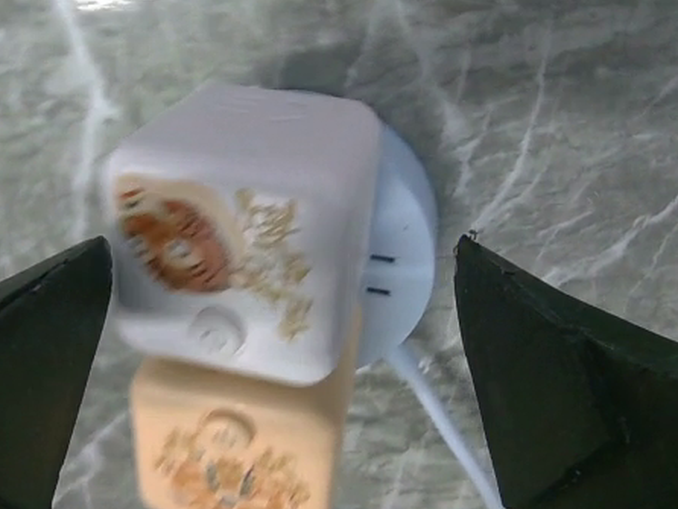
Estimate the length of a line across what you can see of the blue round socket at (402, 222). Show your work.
True size ≈ 7.0 cm
Endpoints: (394, 349), (408, 144)
Size in pixels = sqrt((408 - 394)^2 + (349 - 144)^2) = 205 px
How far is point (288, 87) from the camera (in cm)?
20.5
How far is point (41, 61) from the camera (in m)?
0.221
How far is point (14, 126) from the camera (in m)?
0.235
